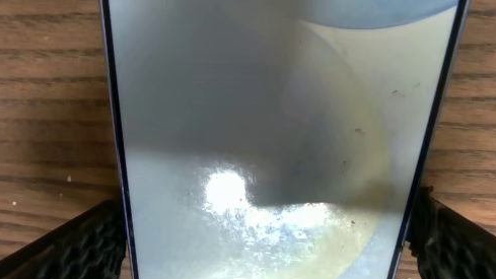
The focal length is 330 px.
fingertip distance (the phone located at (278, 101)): 0.040 m
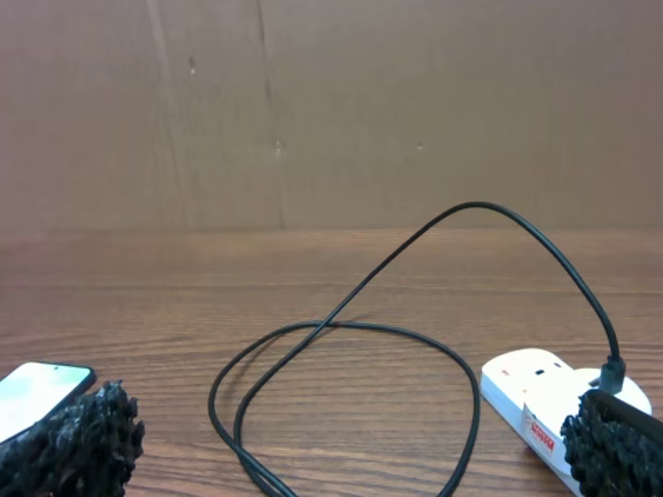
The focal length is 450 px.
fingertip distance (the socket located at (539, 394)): 0.217 m
